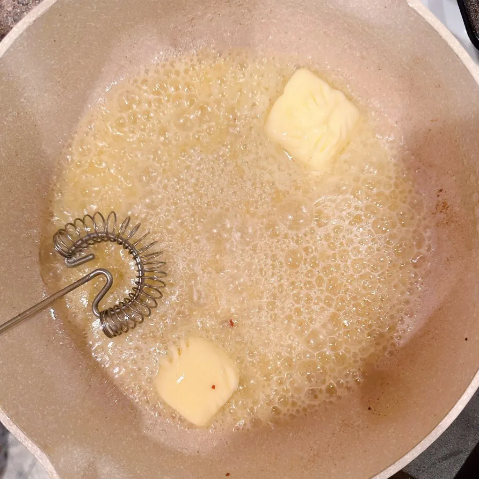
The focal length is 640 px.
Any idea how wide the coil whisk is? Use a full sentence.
The coil whisk is approximately 54 millimeters in width.
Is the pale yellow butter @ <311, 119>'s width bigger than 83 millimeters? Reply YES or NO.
NO
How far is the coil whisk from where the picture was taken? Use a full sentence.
In camera coordinates, the coil whisk has a depth of 278 millimeters.
